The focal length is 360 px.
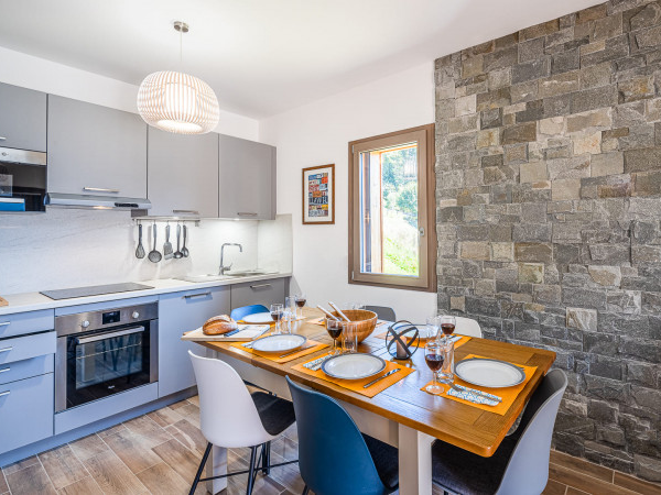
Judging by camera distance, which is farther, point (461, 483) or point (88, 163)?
point (88, 163)

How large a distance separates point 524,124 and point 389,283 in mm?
1455

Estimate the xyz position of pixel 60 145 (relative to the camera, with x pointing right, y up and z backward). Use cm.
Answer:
(-182, 68, -228)

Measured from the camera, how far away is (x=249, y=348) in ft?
5.37

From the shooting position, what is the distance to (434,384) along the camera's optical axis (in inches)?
51.3

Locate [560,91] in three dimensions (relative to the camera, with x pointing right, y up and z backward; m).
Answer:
(1.37, 0.94, -2.31)

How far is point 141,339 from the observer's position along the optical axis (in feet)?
8.26

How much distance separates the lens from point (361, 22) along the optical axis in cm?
224

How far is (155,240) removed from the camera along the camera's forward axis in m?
3.14

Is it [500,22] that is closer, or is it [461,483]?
[461,483]

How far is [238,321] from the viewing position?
2.10 m

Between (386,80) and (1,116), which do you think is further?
(386,80)

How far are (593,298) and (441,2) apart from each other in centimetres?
190

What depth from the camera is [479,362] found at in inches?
59.4

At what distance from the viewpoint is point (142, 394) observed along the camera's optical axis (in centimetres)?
250

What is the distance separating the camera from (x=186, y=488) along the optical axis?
1832 millimetres

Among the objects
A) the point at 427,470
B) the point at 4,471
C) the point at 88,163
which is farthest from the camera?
the point at 88,163

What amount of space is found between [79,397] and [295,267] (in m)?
2.10

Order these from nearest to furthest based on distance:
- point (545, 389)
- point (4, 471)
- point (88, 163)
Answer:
point (545, 389) < point (4, 471) < point (88, 163)

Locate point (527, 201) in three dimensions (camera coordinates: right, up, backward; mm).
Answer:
(1236, 290, -2414)

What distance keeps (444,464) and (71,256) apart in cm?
280

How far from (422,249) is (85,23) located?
2696 millimetres

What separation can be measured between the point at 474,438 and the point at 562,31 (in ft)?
7.99
